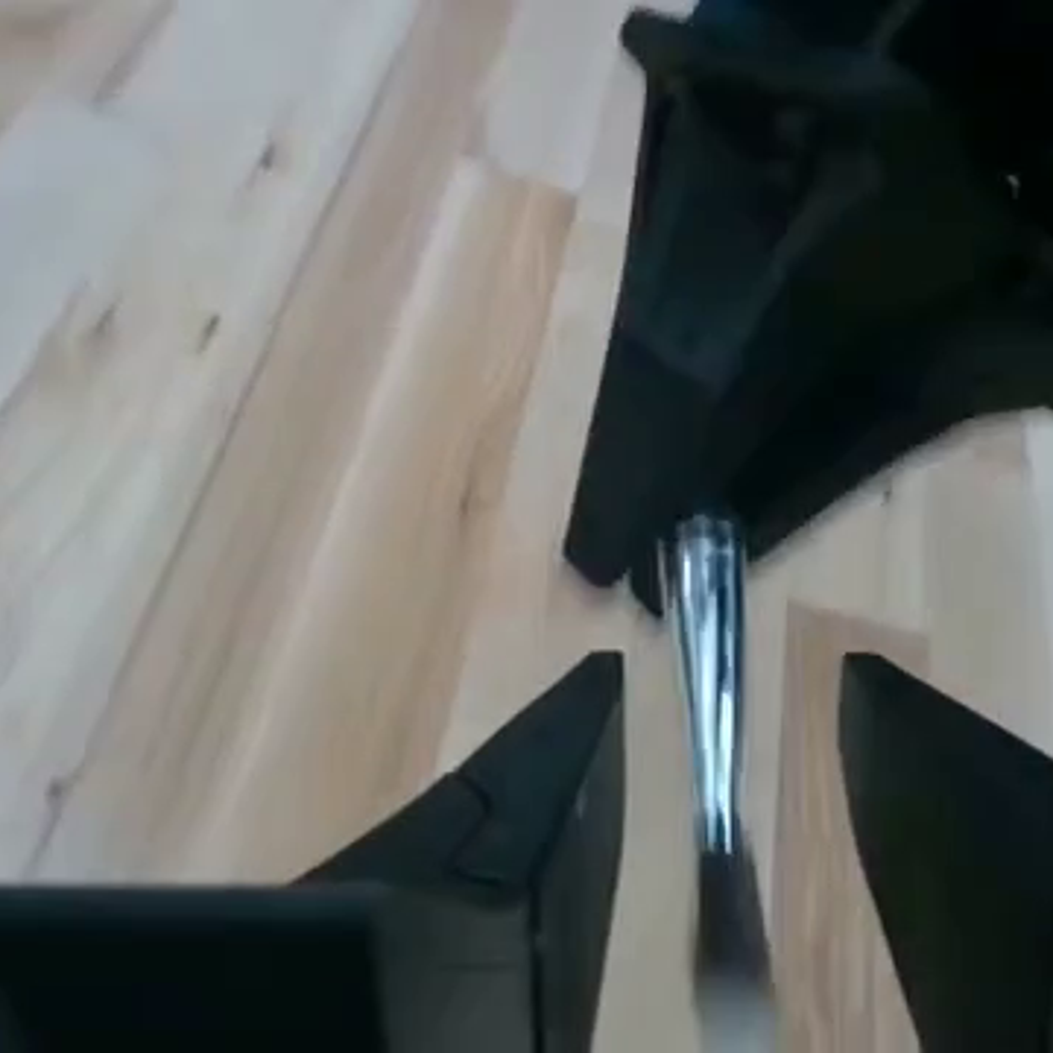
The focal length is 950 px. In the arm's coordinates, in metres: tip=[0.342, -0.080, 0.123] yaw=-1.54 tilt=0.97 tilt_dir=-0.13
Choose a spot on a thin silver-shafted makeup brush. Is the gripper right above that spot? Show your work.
Thin silver-shafted makeup brush: pixel (700, 560)
Going straight down, the gripper lands at: (563, 943)
Offset right in the picture ~ -0.002 m
Offset up in the picture ~ 0.026 m
Picture right, in the arm's axes = (cos(yaw), sin(yaw)) = (cos(-1.54), sin(-1.54)) = (0.031, -1.000)
Picture up, in the arm's axes = (-sin(yaw), cos(yaw)) = (1.000, 0.031)
Move = offset right * picture right + offset up * picture up = -0.002 * (0.031, -1.000) + 0.026 * (1.000, 0.031) = (0.026, 0.003) m
Goal = tip + move = (0.342, -0.080) + (0.026, 0.003) = (0.368, -0.077) m
Distance to move = sqrt(0.026**2 + 0.003**2) = 0.026 m
Lined up (within 0.02 m)? 0.026 >= 0.02, so no
